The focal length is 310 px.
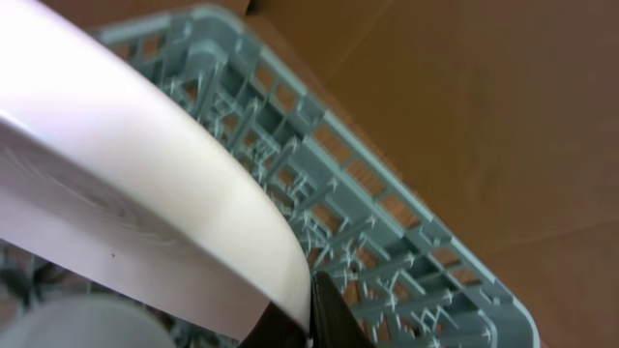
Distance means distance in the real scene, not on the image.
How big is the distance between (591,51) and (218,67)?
389 mm

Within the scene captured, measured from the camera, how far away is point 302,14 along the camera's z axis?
1.624 feet

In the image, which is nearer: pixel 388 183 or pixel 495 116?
pixel 388 183

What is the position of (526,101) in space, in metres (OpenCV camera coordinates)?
(0.259, -0.084, 0.366)

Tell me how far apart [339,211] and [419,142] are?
0.605ft

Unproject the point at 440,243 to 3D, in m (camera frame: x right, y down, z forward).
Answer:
(0.140, 0.073, 0.327)

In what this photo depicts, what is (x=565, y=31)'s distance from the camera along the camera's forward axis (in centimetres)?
32.1

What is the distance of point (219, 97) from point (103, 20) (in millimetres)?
155

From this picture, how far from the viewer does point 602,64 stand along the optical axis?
1.032 feet

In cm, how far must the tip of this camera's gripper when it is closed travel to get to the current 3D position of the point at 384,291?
29.1

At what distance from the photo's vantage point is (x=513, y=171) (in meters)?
0.406

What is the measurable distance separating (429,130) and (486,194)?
0.120 metres

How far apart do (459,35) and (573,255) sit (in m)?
0.320

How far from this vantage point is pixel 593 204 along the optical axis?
0.368 m

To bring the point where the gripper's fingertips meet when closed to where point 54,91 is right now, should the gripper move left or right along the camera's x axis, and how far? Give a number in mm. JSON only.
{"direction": "left", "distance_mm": 41}

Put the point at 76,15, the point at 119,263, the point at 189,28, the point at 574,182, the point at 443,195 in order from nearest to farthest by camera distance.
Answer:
the point at 119,263 < the point at 189,28 < the point at 76,15 < the point at 574,182 < the point at 443,195

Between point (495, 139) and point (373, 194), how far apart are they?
0.628ft

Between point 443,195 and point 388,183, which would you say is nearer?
point 388,183

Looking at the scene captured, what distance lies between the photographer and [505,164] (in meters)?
0.408

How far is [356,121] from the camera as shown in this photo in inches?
20.47

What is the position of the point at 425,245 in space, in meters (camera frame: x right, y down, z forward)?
(0.128, 0.078, 0.338)

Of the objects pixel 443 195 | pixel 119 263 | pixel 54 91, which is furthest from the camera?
pixel 443 195

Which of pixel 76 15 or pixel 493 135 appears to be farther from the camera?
pixel 493 135

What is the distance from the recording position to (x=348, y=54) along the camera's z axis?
0.480m

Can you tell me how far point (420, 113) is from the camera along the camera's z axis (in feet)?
1.477

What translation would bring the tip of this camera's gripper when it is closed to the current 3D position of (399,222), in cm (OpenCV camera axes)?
(10.3, 2.0, 25.3)

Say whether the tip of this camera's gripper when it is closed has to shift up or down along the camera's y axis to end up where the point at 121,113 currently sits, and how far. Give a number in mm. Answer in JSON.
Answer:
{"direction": "up", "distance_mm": 45}
